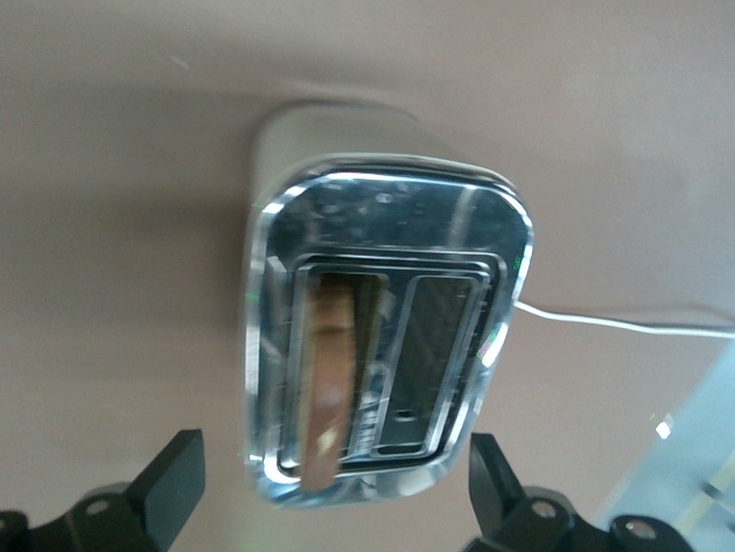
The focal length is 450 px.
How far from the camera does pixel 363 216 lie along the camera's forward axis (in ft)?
0.703

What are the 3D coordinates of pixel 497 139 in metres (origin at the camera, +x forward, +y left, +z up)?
(0.406, -0.117, 0.123)

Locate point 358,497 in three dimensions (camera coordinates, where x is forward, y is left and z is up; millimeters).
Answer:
(318, 6, -157)

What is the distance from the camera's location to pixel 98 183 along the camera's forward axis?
0.352 meters

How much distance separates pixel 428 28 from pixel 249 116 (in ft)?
0.510

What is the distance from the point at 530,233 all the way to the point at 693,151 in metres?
0.347

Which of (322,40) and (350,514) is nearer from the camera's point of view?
(322,40)

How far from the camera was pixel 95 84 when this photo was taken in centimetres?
32.0

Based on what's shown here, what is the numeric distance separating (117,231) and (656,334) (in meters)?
0.628

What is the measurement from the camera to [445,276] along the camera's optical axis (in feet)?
0.796

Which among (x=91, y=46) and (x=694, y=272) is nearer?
(x=91, y=46)

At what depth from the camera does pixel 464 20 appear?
352mm

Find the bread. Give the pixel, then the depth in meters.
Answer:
(330, 382), 0.224 meters

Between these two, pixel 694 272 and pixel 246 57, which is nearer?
pixel 246 57

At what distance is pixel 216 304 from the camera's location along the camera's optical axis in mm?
423

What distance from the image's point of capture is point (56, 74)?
0.313 metres

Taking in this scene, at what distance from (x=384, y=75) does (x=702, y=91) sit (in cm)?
31.5

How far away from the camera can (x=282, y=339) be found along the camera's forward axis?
0.240 metres
